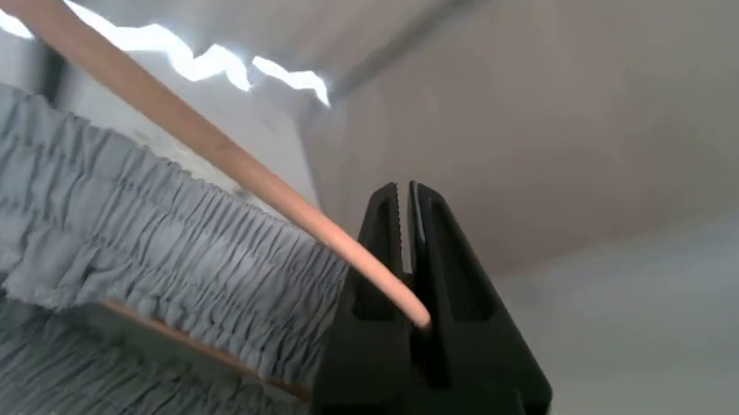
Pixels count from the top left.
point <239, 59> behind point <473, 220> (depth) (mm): 274
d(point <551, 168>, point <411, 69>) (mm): 578
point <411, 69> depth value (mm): 1317
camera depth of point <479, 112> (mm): 1144
